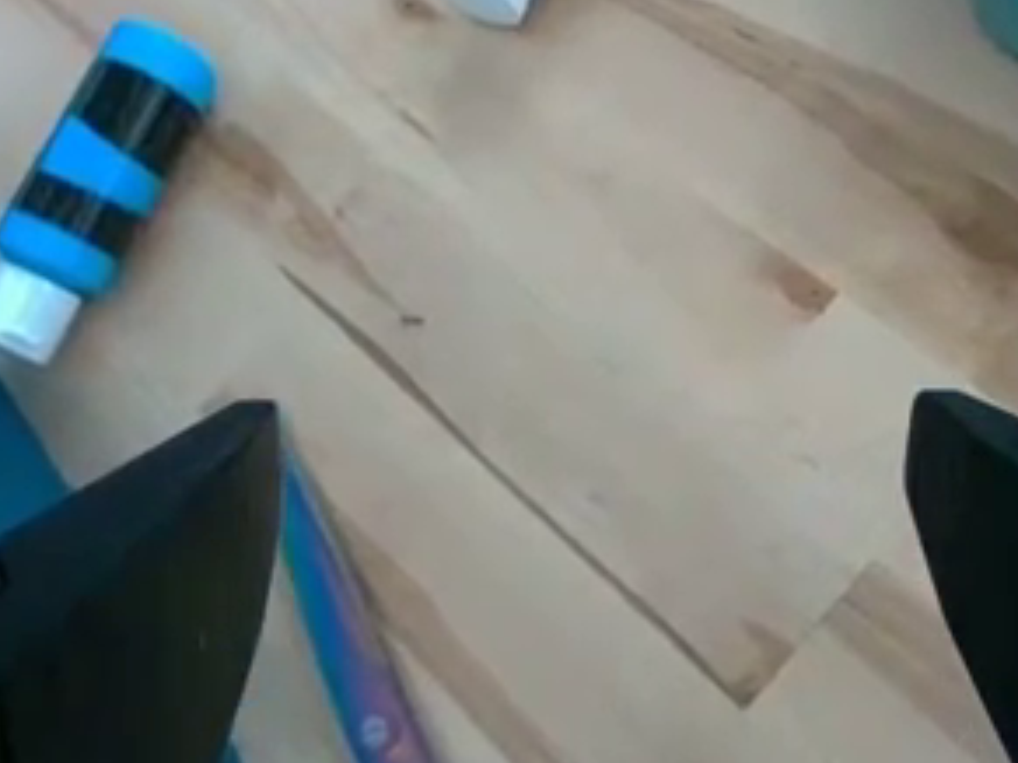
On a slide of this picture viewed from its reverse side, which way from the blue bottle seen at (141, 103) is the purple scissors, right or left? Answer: Left.
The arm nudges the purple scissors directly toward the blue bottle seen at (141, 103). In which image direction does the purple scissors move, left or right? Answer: Left.
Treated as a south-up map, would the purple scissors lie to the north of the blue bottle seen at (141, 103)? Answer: Yes.
